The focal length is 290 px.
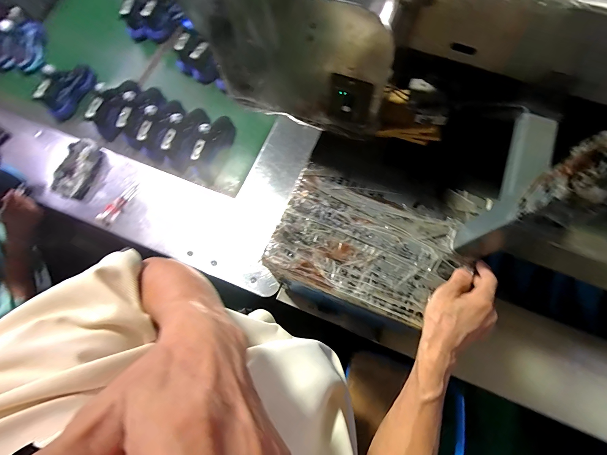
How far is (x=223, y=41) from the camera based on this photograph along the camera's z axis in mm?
397

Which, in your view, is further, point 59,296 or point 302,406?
point 302,406

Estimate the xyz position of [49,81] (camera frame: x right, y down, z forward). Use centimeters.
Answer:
(-80.6, -46.4, 91.4)

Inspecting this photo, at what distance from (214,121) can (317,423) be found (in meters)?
0.957

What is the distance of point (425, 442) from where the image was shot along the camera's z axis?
0.337 metres

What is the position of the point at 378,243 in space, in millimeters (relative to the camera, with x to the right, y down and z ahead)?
(116, 25, 448)

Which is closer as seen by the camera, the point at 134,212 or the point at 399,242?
the point at 399,242

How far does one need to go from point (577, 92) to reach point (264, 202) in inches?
29.60

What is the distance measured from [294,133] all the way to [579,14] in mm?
751

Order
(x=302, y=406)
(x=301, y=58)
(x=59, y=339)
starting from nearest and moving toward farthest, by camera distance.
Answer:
(x=59, y=339) < (x=302, y=406) < (x=301, y=58)

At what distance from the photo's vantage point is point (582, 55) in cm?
31.3

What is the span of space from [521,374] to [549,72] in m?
0.759

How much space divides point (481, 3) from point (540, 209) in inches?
9.08

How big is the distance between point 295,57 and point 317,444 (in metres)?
0.448

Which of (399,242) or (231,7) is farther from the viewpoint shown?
(399,242)

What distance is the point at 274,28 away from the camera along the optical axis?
34.4cm

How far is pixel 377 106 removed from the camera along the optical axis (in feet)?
1.294

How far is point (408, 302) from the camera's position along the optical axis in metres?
0.421

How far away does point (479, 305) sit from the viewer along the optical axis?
0.356m

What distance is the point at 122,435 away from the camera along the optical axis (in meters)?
0.109

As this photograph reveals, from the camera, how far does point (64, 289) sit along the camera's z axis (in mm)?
254

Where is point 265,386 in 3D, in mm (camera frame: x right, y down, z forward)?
(-40, 166, 302)

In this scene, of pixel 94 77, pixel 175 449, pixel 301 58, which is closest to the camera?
pixel 175 449
